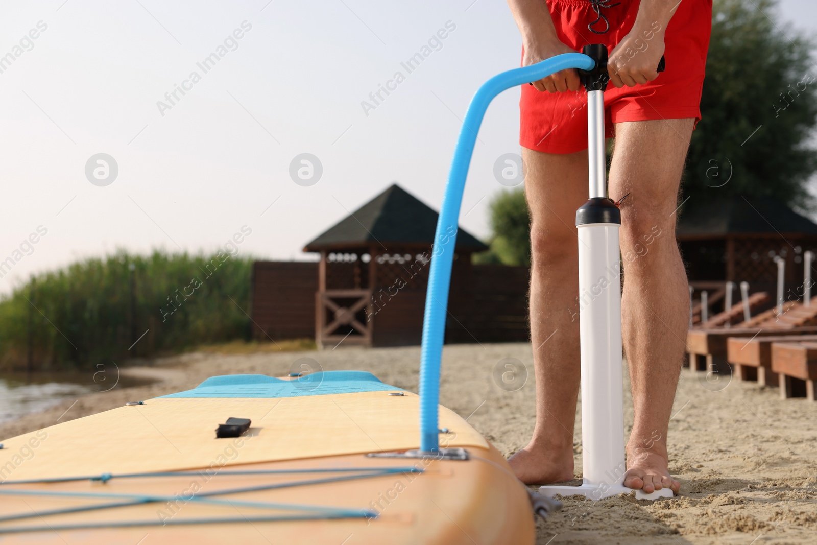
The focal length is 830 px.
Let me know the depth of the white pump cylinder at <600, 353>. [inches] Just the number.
58.5

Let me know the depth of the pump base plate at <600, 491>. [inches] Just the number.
60.0

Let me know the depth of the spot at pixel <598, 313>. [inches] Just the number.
58.3

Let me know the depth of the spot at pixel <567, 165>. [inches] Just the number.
74.5

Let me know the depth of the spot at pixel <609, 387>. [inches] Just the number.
58.0

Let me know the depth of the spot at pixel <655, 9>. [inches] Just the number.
63.8

